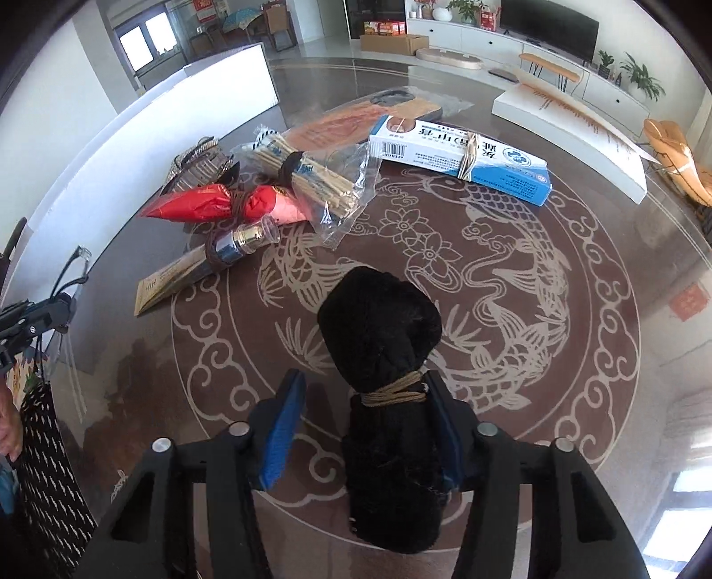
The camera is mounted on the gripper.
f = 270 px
Question: How far is the blue-and-white box at <459, 153> located from the point at <245, 245>? Roughly is fine.
Answer: 16 cm.

Question: Please report the distance between the lens and the blue-and-white box at <459, 153>. Roughly is fine.
Answer: 16 cm.

Question: Could you check which is nearer to the camera, the spot at pixel <482, 342> or the spot at pixel <273, 311>?
Answer: The spot at pixel <482, 342>.

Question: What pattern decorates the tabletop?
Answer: Pale flowers, swirls and a bird

Question: Less than 20 cm from the camera: is that where the point at <245, 245> is? Reply YES or NO.
Answer: YES.

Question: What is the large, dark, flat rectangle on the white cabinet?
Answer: It is a television.

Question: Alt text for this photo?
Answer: A gripper reaches toward a black bundle on a glossy round table with several small items.

